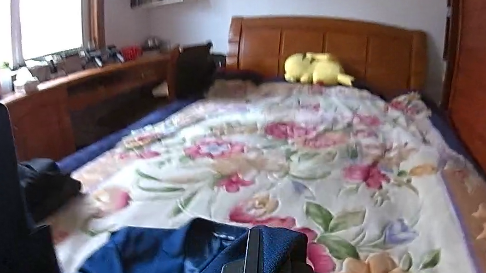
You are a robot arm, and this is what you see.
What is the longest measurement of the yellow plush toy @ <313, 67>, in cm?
37.1 cm.
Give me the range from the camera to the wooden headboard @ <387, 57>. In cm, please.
171.4 cm.
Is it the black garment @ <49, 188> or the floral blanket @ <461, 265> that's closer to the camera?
The floral blanket.
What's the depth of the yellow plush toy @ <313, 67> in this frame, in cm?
173.2 cm.
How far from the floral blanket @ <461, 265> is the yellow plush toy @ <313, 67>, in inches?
60.3 in.
